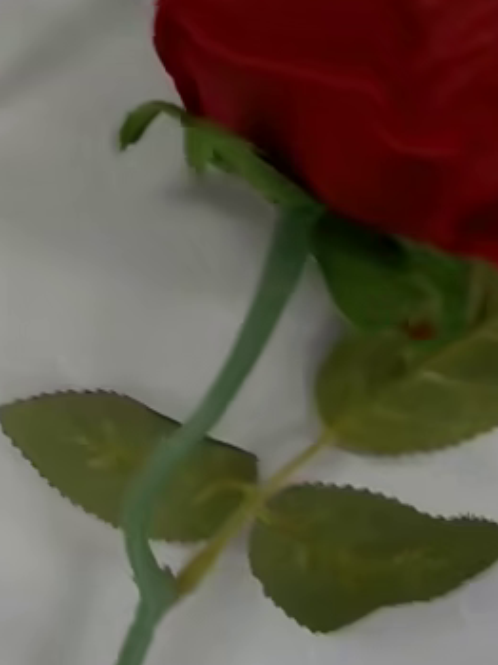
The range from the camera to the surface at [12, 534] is 0.18 metres.
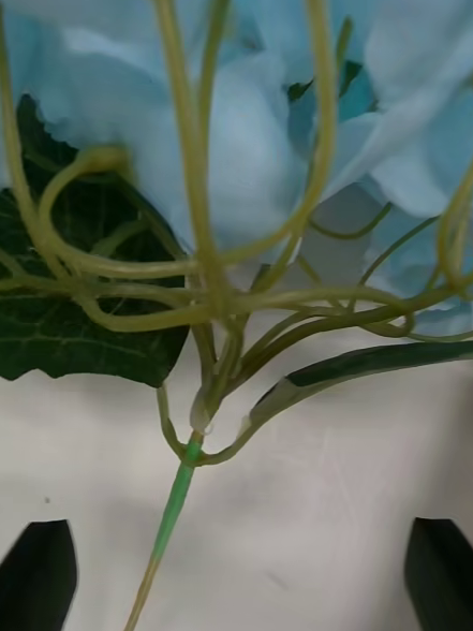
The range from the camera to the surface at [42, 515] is 0.13 metres.
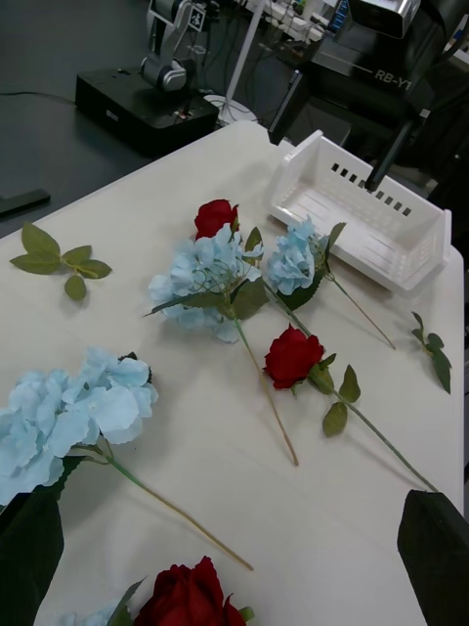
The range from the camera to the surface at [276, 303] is 0.64 metres.
